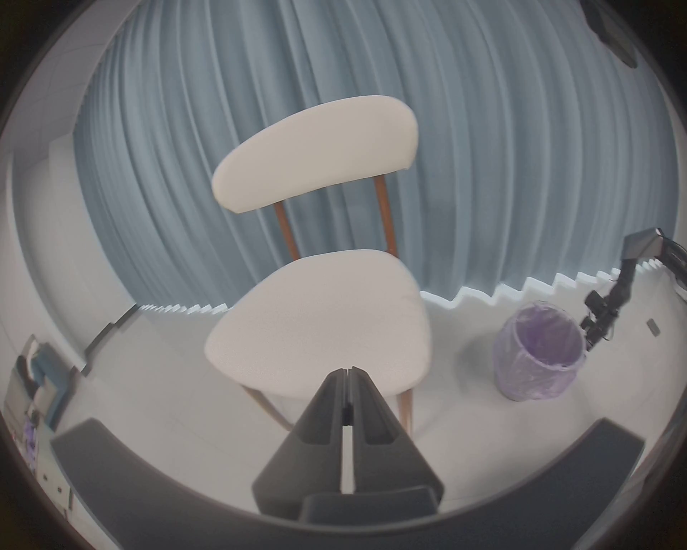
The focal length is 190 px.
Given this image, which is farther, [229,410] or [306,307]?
[229,410]

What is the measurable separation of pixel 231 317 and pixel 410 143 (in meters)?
0.478

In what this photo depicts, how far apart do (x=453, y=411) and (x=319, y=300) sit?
0.530 metres

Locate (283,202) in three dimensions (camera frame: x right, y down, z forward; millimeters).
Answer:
(-232, -278, 661)

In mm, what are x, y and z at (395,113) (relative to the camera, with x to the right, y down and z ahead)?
(93, -298, 267)

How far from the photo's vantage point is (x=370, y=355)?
8.46 inches

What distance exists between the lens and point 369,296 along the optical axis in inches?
12.15

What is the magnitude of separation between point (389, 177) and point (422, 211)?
0.700 ft

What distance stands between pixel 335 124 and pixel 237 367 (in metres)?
0.505

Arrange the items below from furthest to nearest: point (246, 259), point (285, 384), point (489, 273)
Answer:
point (246, 259) → point (489, 273) → point (285, 384)

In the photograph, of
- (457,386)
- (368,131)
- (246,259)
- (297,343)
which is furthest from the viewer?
(246,259)

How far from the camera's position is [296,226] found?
2.329 feet

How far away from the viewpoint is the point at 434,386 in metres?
0.517

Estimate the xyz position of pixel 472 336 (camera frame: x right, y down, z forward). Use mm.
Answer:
(508, 241, 629)

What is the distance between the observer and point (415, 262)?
29.41 inches

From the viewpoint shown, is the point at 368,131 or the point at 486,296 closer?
the point at 368,131

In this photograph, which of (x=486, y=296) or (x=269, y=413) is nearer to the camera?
(x=269, y=413)

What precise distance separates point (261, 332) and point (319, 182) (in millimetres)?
372

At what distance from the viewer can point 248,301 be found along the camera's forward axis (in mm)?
377

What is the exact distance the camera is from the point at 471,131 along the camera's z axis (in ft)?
1.530

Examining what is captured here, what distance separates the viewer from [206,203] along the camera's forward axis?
0.730 metres

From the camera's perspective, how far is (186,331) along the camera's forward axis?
1055 mm

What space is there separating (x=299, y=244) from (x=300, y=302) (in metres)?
0.454
